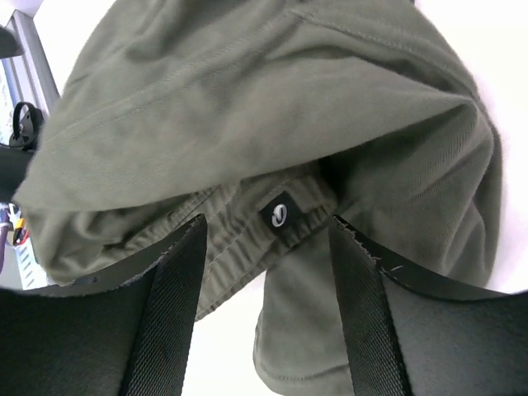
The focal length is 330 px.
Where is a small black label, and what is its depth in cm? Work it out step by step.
Position in the image: (280, 214)
Edges: (266, 223), (294, 202)
Span in pixels = √((294 - 266)² + (223 - 202)²) = 35 px
Real span ≈ 1.7 cm
Distance = focal length × real span / span in pixels = 330 × 1.7 / 35 = 16.0 cm
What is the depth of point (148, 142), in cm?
14.3
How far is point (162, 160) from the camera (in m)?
0.141
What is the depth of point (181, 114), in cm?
13.8
